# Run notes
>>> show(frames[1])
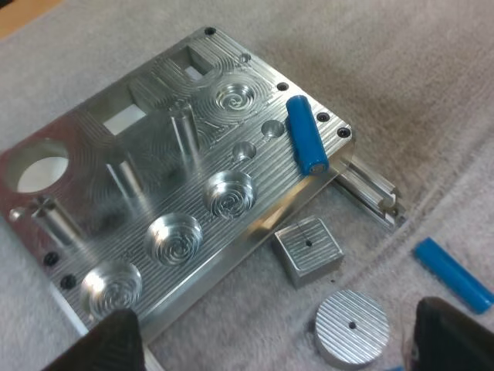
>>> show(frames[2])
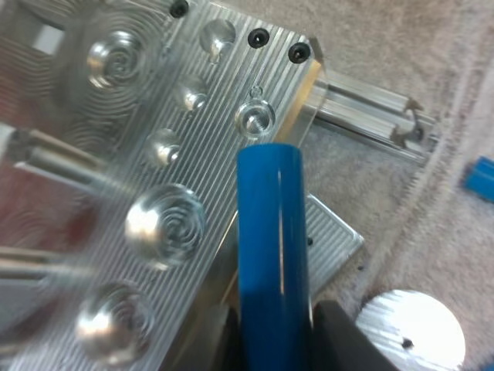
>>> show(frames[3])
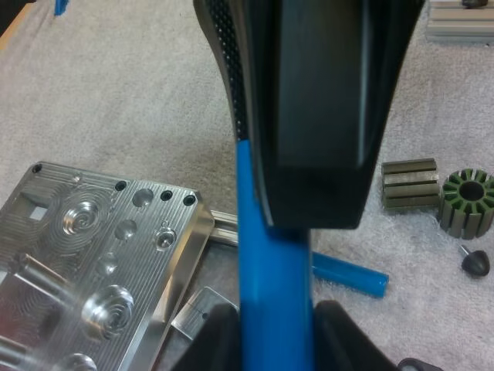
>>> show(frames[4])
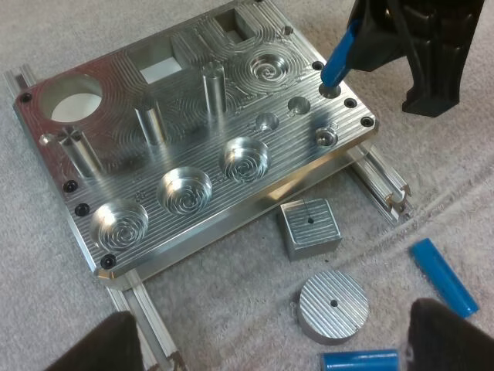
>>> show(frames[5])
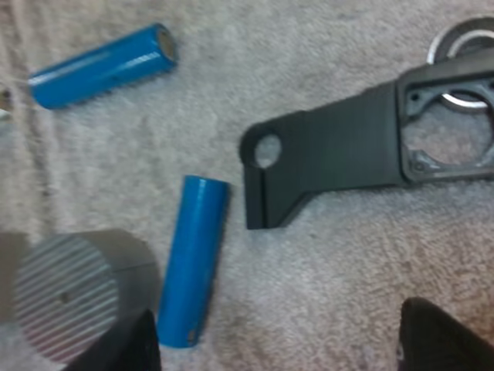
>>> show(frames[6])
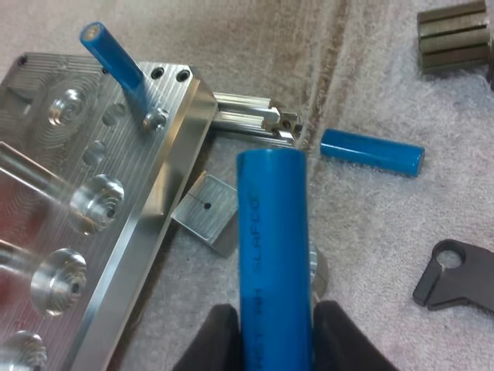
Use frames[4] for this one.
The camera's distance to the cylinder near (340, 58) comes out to 33.6 centimeters.
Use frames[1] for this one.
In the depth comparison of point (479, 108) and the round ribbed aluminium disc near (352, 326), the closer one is the round ribbed aluminium disc near (352, 326).
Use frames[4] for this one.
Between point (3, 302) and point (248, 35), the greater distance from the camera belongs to point (248, 35).
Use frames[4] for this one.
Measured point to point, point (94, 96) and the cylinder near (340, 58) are 20.7 centimeters apart.
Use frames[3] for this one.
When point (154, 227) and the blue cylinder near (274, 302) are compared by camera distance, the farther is point (154, 227).
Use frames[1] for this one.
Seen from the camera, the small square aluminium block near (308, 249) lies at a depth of 35.1 centimeters.
